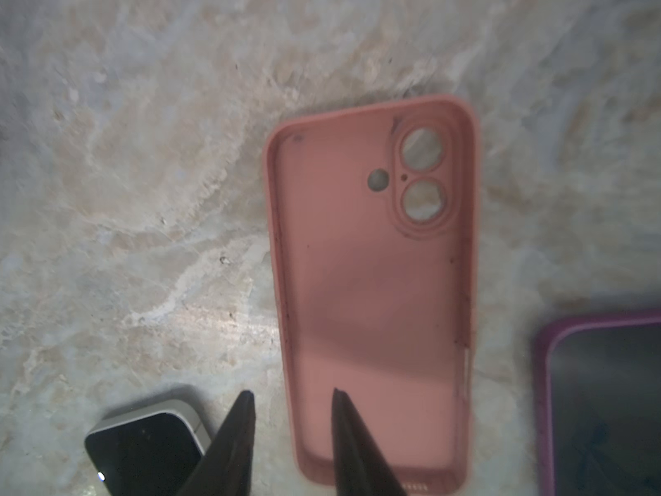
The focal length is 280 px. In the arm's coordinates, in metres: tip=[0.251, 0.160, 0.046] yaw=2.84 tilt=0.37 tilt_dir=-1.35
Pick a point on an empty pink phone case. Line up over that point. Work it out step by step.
Empty pink phone case: at (372, 279)
Spot straight below the gripper: (303, 355)
Offset right in the image ≈ 0.028 m
Offset up in the image ≈ 0.035 m
Image right, in the arm's axes = (cos(yaw), sin(yaw)) = (cos(2.84), sin(2.84)) = (-0.955, 0.297)
Image up, in the arm's axes = (-sin(yaw), cos(yaw)) = (-0.297, -0.955)
Move = offset right × image right + offset up × image up = 0.028 × (-0.955, 0.297) + 0.035 × (-0.297, -0.955) = (-0.037, -0.025) m
Target = tip + move = (0.251, 0.160) + (-0.037, -0.025) = (0.214, 0.135) m
Length of the move = √((-0.037)² + (-0.025)²) = 0.045 m
Lined up already (within 0.02 m)? 0.045 ≥ 0.02, so no
